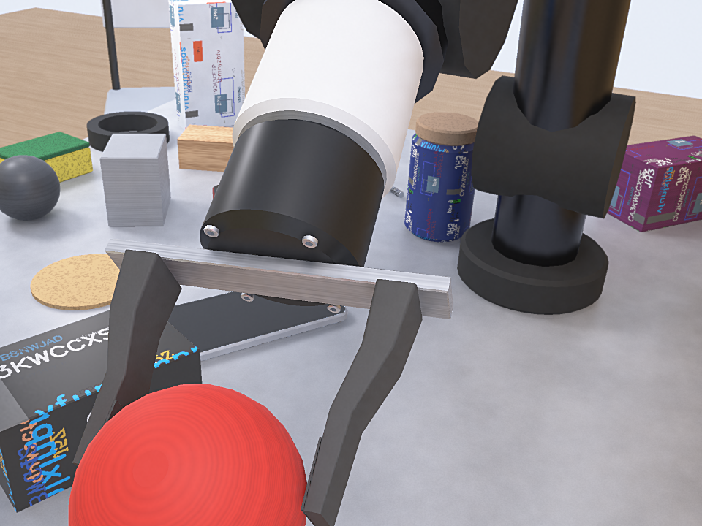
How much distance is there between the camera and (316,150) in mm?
243

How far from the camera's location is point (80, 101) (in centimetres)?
395.0

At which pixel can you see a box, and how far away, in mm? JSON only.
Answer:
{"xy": [207, 61], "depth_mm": 987}

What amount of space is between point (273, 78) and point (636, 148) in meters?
0.651

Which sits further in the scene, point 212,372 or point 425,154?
point 425,154

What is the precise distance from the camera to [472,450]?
486 mm

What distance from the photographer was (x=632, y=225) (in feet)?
2.637

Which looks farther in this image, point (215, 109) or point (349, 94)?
point (215, 109)

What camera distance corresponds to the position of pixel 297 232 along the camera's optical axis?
230 mm

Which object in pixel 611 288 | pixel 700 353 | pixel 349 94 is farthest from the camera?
pixel 611 288

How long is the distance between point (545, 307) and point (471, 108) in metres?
3.705

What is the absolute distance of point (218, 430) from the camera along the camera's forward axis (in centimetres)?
18.8

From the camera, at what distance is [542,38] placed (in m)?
0.547

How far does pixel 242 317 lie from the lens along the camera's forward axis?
598 millimetres

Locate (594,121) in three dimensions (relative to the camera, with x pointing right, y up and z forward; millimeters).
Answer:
(193, 112, 572)

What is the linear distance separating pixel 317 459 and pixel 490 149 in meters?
0.446

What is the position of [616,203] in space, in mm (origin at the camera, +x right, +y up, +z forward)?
(301, 67, 820)

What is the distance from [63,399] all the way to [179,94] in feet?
2.204
